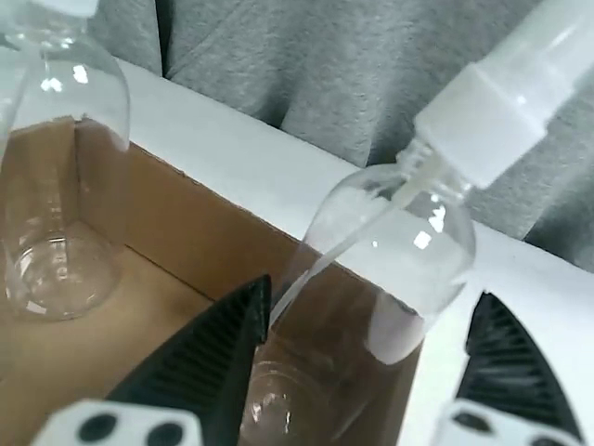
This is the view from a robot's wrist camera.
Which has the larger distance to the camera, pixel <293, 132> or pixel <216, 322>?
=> It would be pixel <293, 132>.
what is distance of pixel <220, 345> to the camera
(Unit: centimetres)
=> It's about 10.1 centimetres away.
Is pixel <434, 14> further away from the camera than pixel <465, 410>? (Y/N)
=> Y.
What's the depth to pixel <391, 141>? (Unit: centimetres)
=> Approximately 37.4 centimetres.
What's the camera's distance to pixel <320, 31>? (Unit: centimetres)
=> Approximately 32.9 centimetres.
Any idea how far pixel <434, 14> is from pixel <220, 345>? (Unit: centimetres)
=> ~29.9 centimetres
